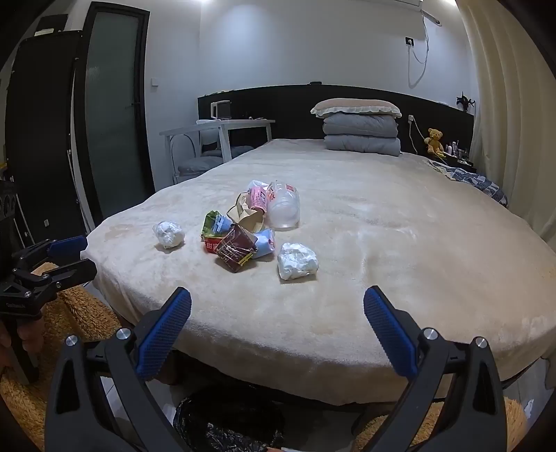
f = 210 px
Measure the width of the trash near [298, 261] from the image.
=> Approximately 0.054 meters
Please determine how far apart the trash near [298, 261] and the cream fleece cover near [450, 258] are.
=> Approximately 0.287 meters
